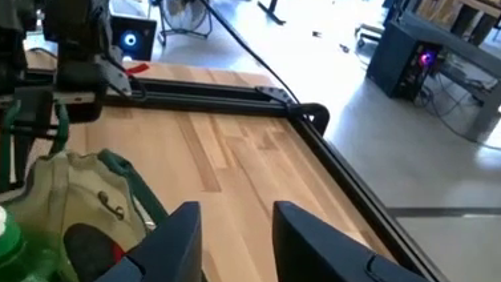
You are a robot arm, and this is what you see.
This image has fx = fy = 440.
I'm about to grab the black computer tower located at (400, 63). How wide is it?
42.1 centimeters.
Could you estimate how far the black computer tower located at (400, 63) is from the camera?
309.7 centimeters.
